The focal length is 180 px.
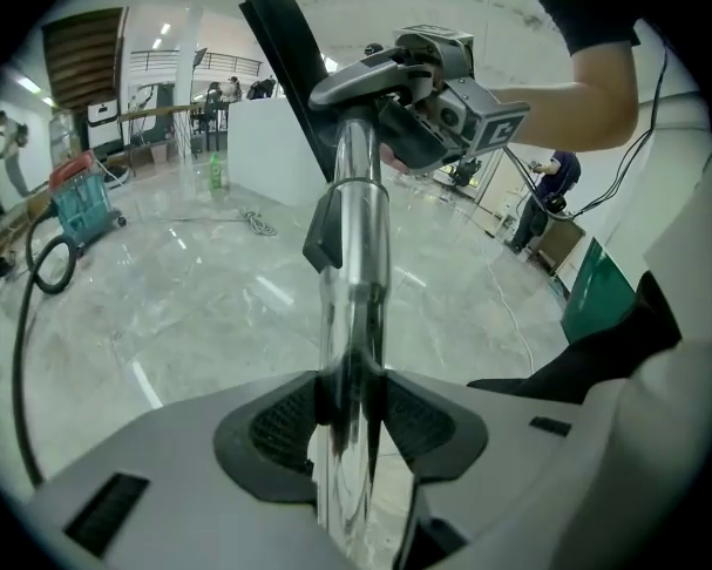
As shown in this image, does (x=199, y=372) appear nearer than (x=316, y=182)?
Yes

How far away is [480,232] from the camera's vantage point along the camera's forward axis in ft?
5.898

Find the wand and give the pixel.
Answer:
(353,330)

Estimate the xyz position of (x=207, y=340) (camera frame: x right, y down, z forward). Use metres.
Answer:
(-0.336, 0.127, 0.318)

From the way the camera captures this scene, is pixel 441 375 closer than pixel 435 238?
Yes

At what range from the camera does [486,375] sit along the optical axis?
1.503 ft

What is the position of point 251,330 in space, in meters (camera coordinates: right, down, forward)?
(-0.247, 0.108, 0.376)

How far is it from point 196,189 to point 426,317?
1.525m

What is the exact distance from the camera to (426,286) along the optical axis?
27.37 inches

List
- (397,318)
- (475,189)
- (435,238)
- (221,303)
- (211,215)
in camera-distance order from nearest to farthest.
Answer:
(221,303) < (397,318) < (211,215) < (435,238) < (475,189)

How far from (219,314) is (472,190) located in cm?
652.9

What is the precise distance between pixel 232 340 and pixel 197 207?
0.850m

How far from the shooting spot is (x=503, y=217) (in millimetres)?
3397

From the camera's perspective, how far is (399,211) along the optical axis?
4.365ft

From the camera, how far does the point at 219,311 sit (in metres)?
0.379

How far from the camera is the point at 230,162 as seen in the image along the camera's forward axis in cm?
93.4

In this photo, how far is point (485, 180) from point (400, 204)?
499.8cm

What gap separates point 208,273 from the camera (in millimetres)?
445
